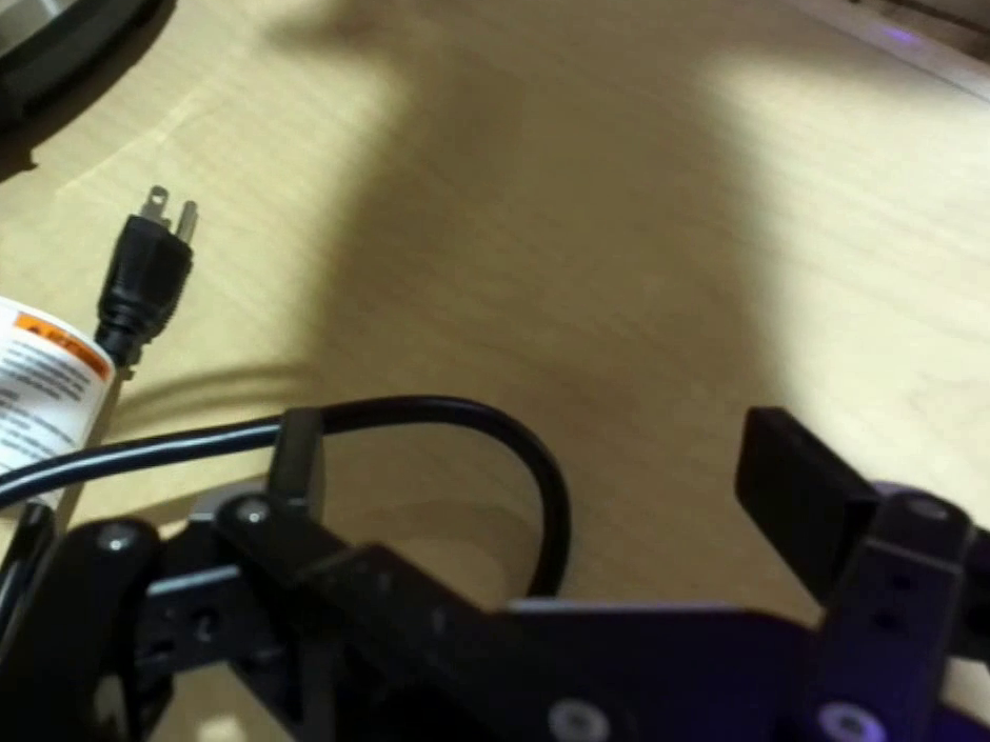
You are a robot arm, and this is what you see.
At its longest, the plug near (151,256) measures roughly 4.8 centimeters.
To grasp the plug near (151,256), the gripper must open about 2.2 centimeters.
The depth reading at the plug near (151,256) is 21.9 centimeters.
